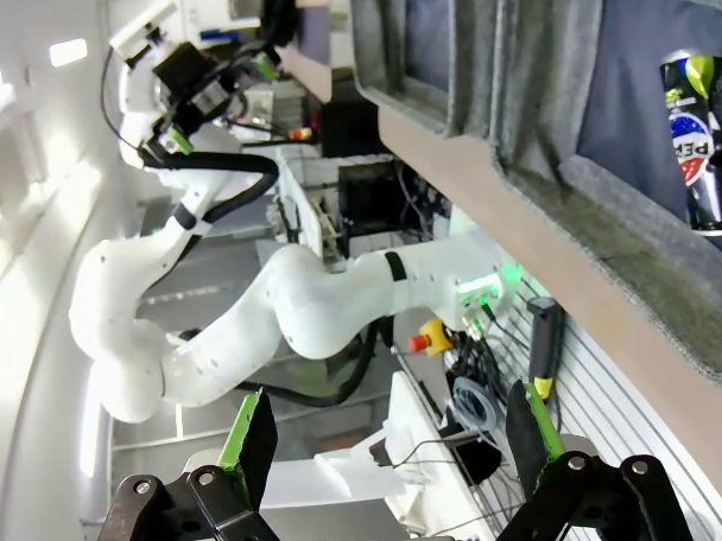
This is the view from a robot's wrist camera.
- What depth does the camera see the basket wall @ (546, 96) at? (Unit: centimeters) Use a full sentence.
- Looking through the camera, the basket wall @ (546, 96) is about 33.9 centimeters away.
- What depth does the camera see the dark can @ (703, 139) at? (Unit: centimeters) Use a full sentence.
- Looking through the camera, the dark can @ (703, 139) is about 18.5 centimeters away.
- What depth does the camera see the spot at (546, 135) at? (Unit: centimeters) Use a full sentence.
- Looking through the camera, the spot at (546, 135) is about 35.5 centimeters away.
